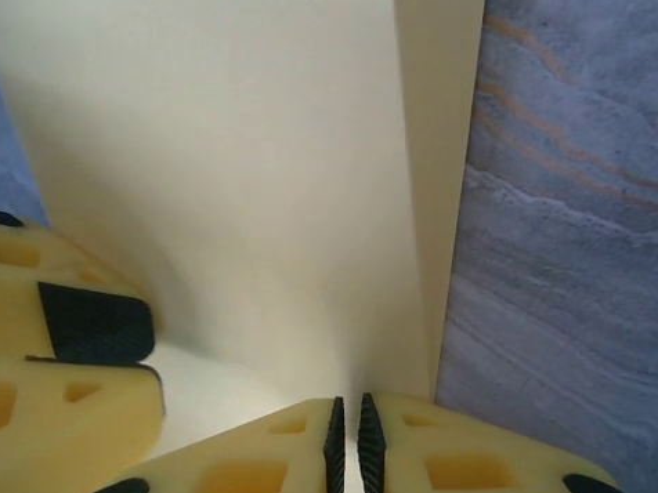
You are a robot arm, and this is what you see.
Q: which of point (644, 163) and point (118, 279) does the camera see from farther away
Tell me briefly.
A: Probably point (118, 279).
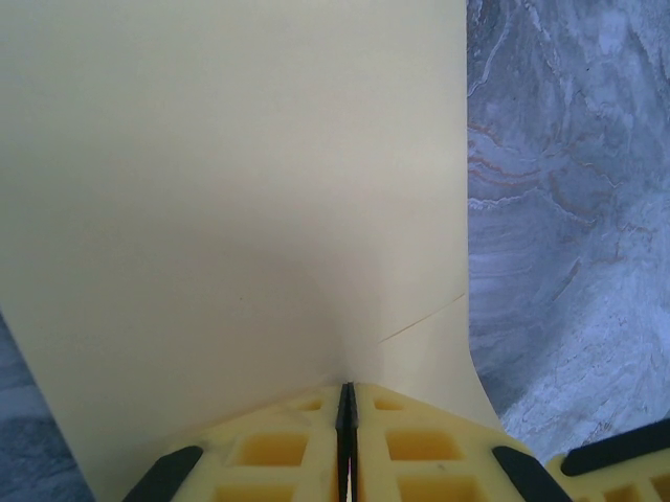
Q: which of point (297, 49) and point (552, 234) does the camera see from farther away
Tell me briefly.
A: Probably point (552, 234).
